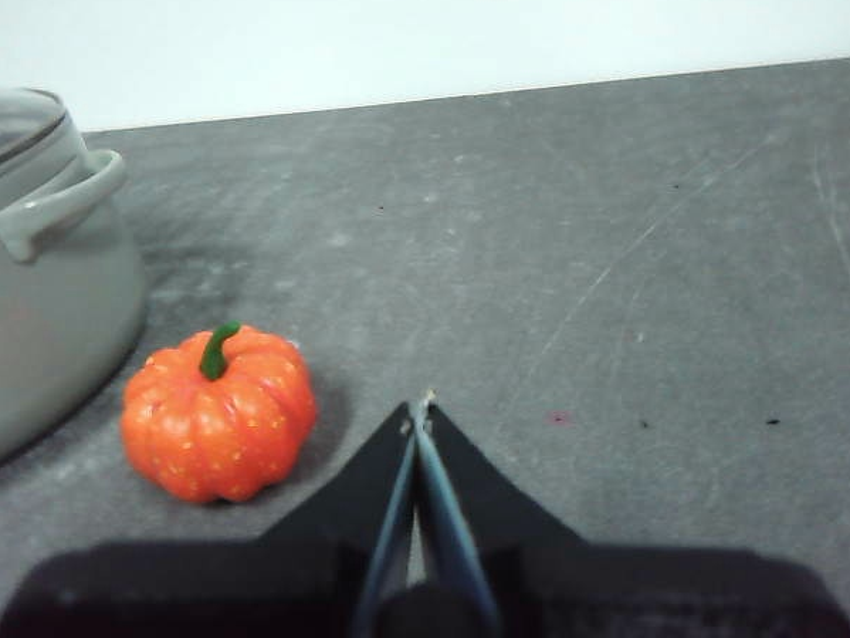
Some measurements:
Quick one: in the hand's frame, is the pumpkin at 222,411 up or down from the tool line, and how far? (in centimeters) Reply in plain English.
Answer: In the gripper's own frame, the vertical correction needed to align with the pumpkin at 222,411 is 6.4 cm down.
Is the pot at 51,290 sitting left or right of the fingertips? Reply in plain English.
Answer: Left for the pot at 51,290.
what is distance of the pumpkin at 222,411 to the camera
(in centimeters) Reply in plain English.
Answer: The camera is 25.8 cm from the pumpkin at 222,411.
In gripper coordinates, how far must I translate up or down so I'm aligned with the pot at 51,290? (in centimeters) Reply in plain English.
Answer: For the arm to point straight at the pot at 51,290, its up/down shift in the gripper frame is 3.5 cm down.
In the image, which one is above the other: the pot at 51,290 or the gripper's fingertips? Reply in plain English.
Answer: In the image, the pot at 51,290 is above the gripper's fingertips.
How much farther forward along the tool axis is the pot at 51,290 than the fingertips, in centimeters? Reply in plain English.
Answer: That'd be 16.7 cm.
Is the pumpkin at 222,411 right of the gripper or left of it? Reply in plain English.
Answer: Going by the photo, left.
